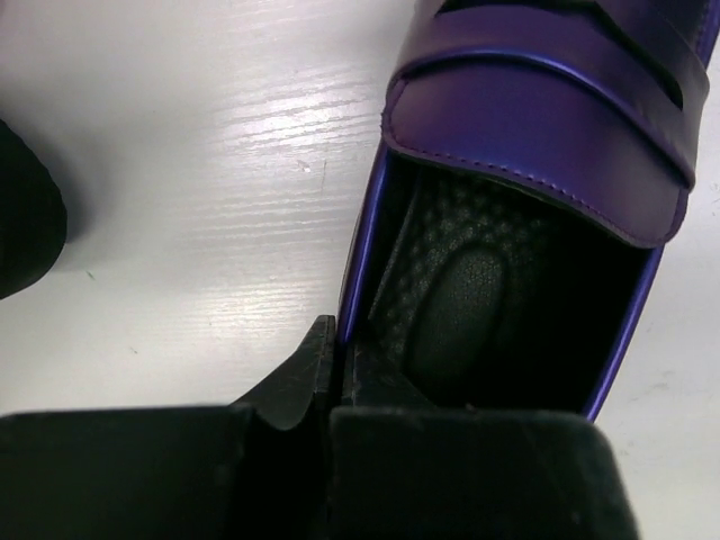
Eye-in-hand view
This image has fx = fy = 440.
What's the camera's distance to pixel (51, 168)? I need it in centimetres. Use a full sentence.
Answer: The range from the camera to pixel (51, 168) is 19.6 centimetres.
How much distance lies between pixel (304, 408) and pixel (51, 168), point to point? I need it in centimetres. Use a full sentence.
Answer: The straight-line distance between pixel (304, 408) and pixel (51, 168) is 19.3 centimetres.
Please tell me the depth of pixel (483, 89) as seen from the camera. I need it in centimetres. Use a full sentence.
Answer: Pixel (483, 89) appears at a camera distance of 9.4 centimetres.
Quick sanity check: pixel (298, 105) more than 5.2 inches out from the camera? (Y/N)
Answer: Y.
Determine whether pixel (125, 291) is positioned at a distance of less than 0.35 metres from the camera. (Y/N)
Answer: Y.
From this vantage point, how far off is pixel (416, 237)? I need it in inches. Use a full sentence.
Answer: The range from the camera to pixel (416, 237) is 6.2 inches.
